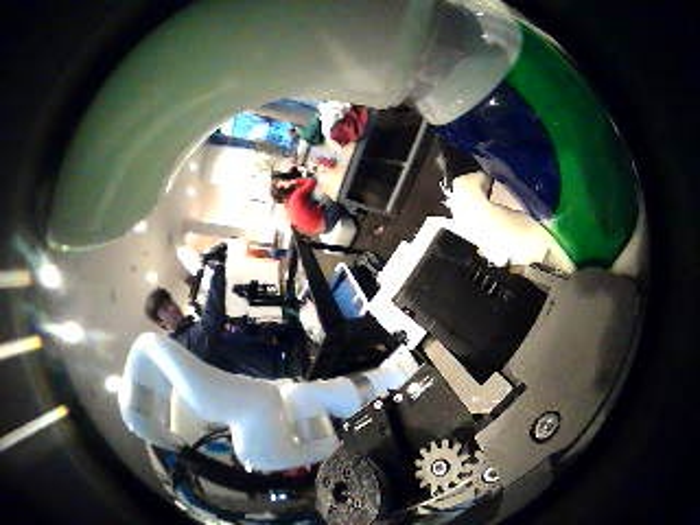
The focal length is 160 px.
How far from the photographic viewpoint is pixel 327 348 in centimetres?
55.5

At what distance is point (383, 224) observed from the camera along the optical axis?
162.5 centimetres

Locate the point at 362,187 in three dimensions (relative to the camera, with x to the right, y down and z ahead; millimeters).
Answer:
(169, -918, 2019)

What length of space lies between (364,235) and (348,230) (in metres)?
0.188

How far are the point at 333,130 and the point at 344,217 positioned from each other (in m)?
1.032

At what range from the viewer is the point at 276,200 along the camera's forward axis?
1.636 metres

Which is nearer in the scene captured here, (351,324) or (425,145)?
(351,324)

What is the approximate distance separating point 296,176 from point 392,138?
4.960 ft

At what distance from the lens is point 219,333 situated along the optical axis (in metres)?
0.653

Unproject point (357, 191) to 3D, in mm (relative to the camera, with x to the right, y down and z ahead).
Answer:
(116, -885, 2089)

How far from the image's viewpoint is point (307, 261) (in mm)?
885

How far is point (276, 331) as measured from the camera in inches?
32.58

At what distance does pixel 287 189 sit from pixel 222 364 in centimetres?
165.2

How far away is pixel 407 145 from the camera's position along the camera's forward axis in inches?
54.52

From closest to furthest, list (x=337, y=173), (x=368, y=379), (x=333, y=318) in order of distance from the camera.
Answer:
(x=368, y=379), (x=333, y=318), (x=337, y=173)

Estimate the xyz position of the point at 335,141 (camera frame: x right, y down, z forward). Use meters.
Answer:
(-0.097, -0.868, 1.058)

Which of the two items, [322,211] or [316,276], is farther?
[322,211]

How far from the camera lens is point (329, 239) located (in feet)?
6.681

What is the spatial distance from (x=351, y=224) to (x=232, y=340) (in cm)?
162.3

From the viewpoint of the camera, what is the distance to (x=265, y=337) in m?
0.764

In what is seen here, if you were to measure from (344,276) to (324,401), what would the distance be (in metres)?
0.748

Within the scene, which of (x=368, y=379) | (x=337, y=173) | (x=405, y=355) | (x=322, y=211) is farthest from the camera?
(x=322, y=211)
